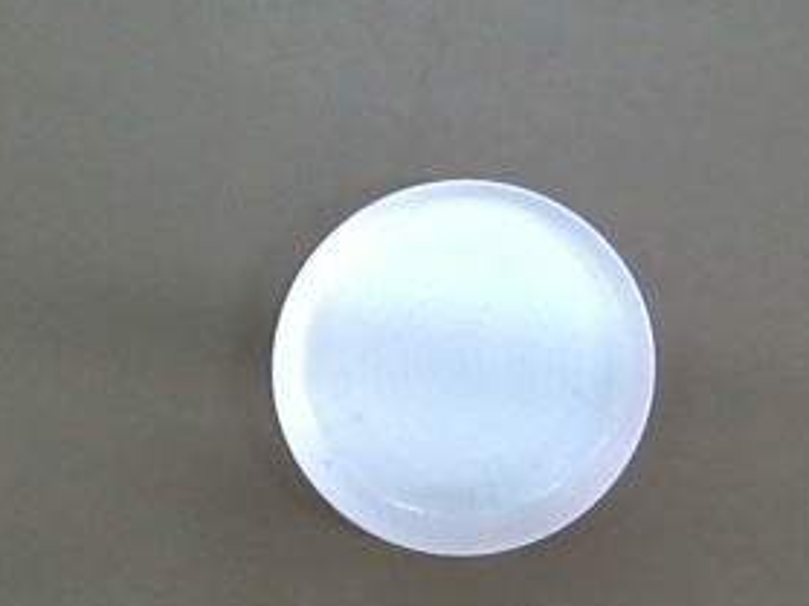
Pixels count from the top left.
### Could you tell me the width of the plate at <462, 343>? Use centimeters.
My estimate is 19 cm.

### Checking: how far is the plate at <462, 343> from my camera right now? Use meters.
The camera is 0.56 m from the plate at <462, 343>.

